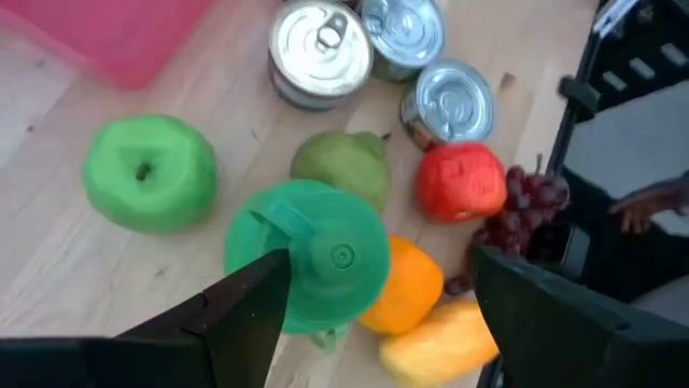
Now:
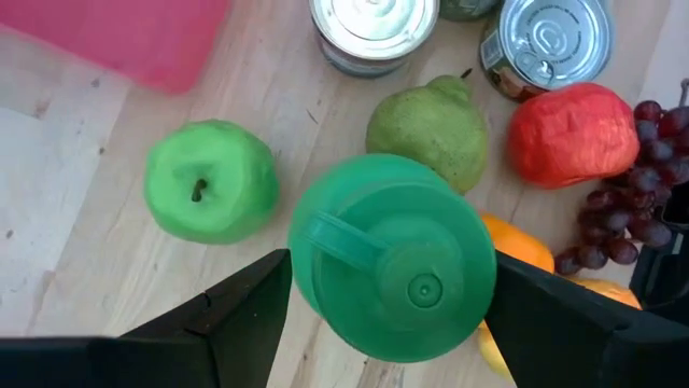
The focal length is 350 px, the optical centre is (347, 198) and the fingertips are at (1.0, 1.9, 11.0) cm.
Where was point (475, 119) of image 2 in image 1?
[381, 167]
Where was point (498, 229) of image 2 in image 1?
[403, 245]
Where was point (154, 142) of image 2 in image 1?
[92, 131]
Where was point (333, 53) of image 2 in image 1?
[281, 82]
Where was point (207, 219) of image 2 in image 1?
[146, 200]
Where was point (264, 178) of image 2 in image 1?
[207, 175]
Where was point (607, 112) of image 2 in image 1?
[486, 164]
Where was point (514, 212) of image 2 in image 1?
[417, 241]
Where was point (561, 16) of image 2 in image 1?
[460, 92]
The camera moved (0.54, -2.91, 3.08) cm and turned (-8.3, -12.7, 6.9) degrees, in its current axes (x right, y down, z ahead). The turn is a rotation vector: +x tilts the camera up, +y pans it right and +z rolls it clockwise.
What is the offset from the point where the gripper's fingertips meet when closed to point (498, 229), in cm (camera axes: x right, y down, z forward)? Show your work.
Same point in image 1: (403, 245)
Lens distortion: small
Corrected for the turn = (403, 245) rotated by (8.3, 12.7, -6.9) degrees = (489, 183)
Shift in y = 183 − 229 = -46 px
Pixels from centre = 183 − 198 = -15 px
Depth = (focal length × move down − pixels from centre × move ahead) / shift = (350 × (-2.91) − (-15) × 3.08) / (-46) = (-1018.5 − (-46.2)) / (-46) = -972.3 / (-46) = 21.1 cm
Right of the camera = (x − centre x) × depth / focal length = (498 − 347) × 21.1 / 350 = 9.1 cm
Down from the camera = (y − centre y) × depth / focal length = (229 − 198) × 21.1 / 350 = 1.9 cm
From the fingertips = (right, down, depth) − fingertips = (9.1, 1.9, 21.1) − (1.0, 1.9, 11.0) = (8.1, 0.0, 10.1) cm
Between the fingers? no
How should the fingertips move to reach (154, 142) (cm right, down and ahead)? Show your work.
Same point in image 1: (92, 131)
Lens distortion: small
Corrected for the turn = (92, 131) rotated by (8.3, 12.7, -6.9) degrees = (182, 113)
Shift in y = 113 − 142 = -29 px
Pixels from centre = 113 − 198 = -85 px
Depth = (focal length × move down − pixels from centre × move ahead) / shift = (350 × (-2.91) − (-85) × 3.08) / (-29) = (-1018.5 − (-261.8)) / (-29) = -756.7 / (-29) = 26.1 cm
Right of the camera = (x − centre x) × depth / focal length = (154 − 347) × 26.1 / 350 = -14.4 cm
Down from the camera = (y − centre y) × depth / focal length = (142 − 198) × 26.1 / 350 = -4.2 cm
From the fingertips = (right, down, depth) − fingertips = (-14.4, -4.2, 26.1) − (1.0, 1.9, 11.0) = (-15.4, -6.1, 15.1) cm
Between the fingers? no
